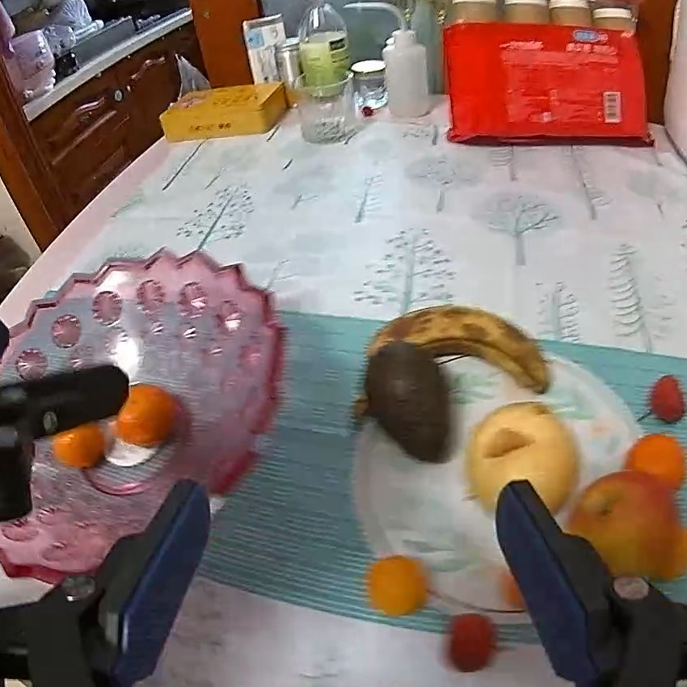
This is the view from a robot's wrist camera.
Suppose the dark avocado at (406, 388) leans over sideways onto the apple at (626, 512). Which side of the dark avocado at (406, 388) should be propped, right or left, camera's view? right
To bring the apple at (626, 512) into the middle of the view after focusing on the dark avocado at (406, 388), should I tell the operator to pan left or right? right
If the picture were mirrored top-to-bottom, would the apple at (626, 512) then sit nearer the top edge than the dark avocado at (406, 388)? yes
